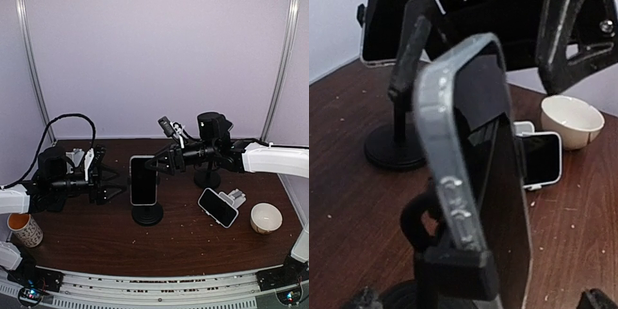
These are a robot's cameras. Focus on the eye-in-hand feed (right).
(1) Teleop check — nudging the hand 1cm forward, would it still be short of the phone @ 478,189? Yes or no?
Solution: yes
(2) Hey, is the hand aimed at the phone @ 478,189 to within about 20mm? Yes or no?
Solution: no
